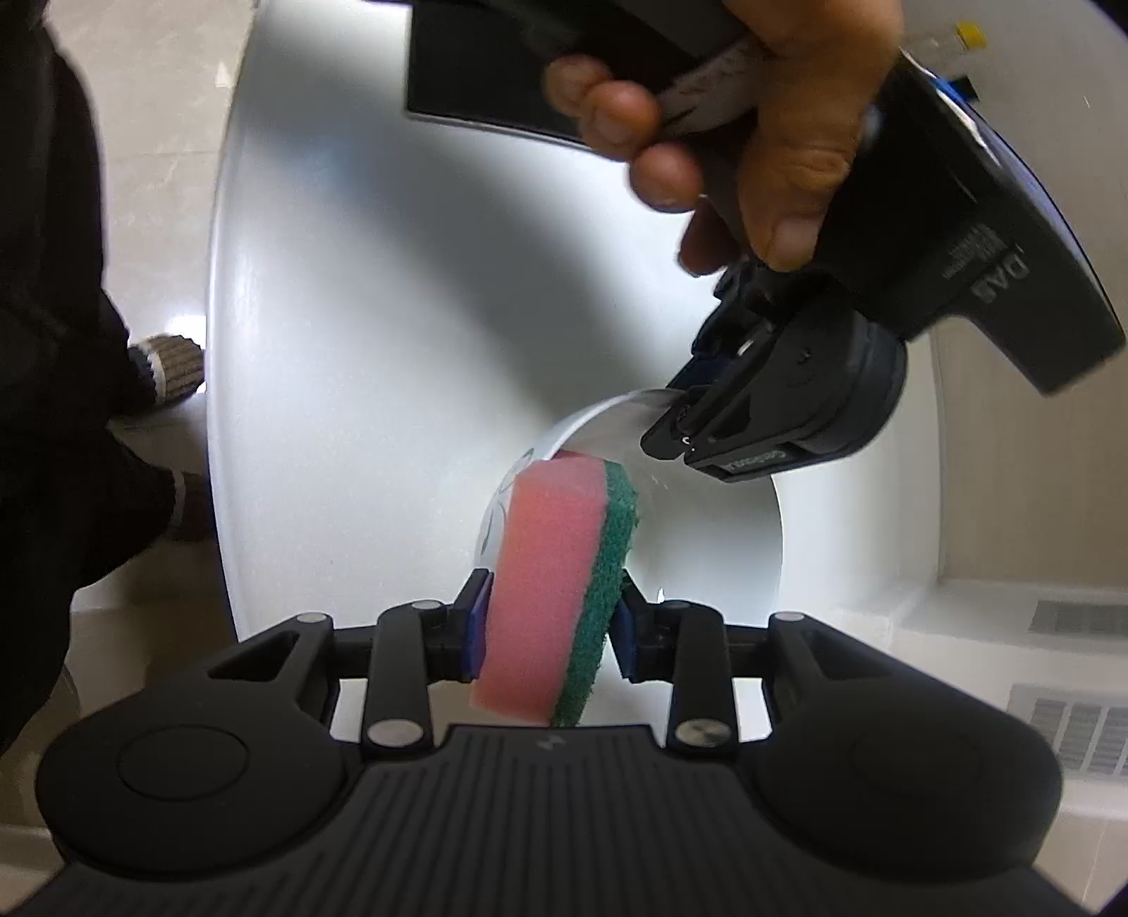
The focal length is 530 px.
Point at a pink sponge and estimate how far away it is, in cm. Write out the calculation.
Pixel: (550, 599)
Edge pixels: (495, 574), (614, 601)
Apparent size = sqrt((614 - 495)^2 + (601 - 574)^2) = 122 px
True size: about 2.7 cm
Depth = focal length * true size / apparent size = 530 * 2.7 / 122 = 11.7 cm
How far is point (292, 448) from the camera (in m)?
0.192
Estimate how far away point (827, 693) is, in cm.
6.0
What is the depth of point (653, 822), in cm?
4.3
